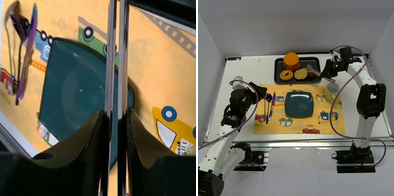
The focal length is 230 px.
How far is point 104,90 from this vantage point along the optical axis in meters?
0.32

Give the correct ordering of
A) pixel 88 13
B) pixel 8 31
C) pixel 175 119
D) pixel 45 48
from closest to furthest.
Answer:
pixel 175 119
pixel 88 13
pixel 45 48
pixel 8 31

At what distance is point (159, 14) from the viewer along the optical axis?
233 millimetres

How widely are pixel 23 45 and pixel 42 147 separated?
219 millimetres

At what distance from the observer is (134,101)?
30.1 cm

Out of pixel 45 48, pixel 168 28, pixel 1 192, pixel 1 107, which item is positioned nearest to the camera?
pixel 1 192

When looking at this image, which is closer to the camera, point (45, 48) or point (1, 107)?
point (45, 48)

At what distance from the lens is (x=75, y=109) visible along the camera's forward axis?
38.0 cm

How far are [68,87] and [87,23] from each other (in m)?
0.11

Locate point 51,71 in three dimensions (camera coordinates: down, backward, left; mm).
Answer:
(-44, -389, 77)

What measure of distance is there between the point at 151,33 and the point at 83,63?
0.363 feet

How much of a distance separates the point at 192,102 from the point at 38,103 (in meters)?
0.33

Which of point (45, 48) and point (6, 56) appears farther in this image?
point (6, 56)

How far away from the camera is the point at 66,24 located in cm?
36.4

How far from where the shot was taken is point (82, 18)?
1.101 feet

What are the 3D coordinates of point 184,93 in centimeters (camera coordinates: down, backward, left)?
(-0.5, -25.2, -10.0)

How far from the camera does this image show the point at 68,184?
0.177 feet

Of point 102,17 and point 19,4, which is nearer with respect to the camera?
point 102,17

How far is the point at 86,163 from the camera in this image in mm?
70

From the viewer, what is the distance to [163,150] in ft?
0.26

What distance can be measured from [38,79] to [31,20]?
112mm

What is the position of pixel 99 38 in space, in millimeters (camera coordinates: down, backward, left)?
(-84, -319, -2)

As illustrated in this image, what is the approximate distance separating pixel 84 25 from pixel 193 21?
17.1cm
